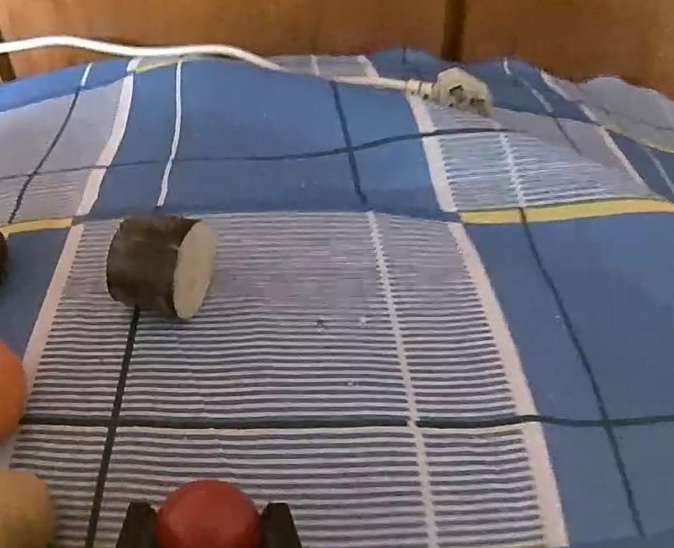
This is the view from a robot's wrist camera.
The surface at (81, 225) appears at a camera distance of 0.212 metres.
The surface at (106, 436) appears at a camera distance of 0.137 metres.
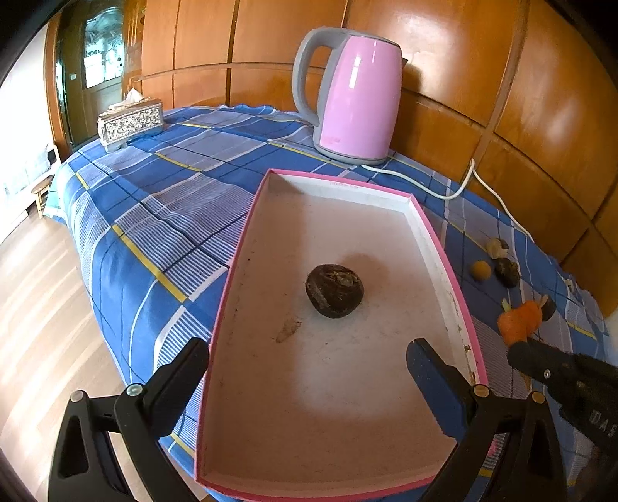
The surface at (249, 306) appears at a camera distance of 0.174 metres.
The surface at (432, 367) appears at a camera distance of 0.082 metres.
